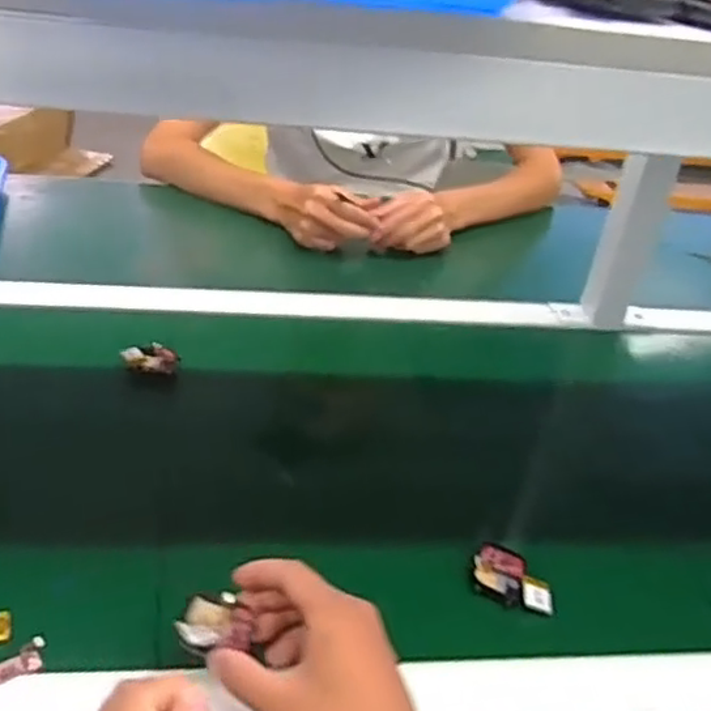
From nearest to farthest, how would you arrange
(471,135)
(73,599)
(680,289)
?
(73,599)
(471,135)
(680,289)

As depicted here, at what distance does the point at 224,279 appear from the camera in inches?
38.71

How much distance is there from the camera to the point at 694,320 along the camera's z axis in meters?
0.927

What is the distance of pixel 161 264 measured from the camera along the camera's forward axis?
98.6cm

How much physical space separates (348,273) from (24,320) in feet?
1.310

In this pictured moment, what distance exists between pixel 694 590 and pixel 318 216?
524mm

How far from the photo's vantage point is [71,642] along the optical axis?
522 millimetres

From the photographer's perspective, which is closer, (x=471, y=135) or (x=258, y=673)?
(x=258, y=673)

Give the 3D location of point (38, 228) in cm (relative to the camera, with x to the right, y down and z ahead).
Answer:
(-41.4, -16.7, 96.8)

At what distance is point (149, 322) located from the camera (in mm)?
1019

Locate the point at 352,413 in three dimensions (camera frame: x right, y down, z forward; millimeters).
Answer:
(-9, 78, 1222)

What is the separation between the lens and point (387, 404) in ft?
3.932

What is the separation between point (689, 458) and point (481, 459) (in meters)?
0.268

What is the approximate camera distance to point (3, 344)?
860 mm

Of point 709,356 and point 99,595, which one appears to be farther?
point 709,356

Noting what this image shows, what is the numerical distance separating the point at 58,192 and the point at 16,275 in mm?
129

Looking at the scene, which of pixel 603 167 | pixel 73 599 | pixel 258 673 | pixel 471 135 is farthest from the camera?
pixel 603 167

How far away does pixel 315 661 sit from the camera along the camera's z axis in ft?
1.526

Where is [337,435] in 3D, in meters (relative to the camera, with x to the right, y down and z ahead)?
(-0.032, 0.113, 1.241)

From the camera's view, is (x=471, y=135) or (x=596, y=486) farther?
(x=596, y=486)

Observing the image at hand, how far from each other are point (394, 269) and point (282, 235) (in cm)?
15.1

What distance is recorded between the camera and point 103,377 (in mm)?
708

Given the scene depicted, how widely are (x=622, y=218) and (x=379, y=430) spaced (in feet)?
1.656
